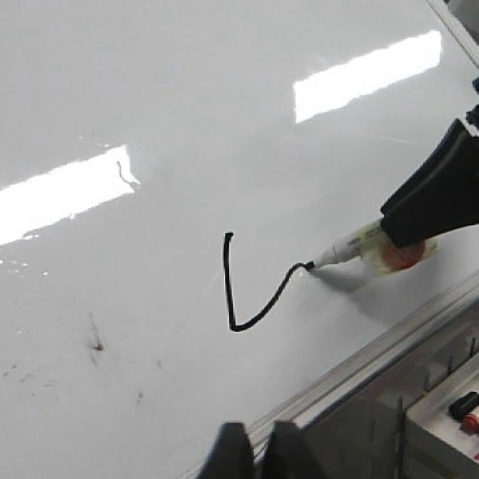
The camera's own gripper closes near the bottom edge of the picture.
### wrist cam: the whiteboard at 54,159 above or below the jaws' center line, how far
up by 1.0cm

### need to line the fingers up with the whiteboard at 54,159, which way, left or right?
left

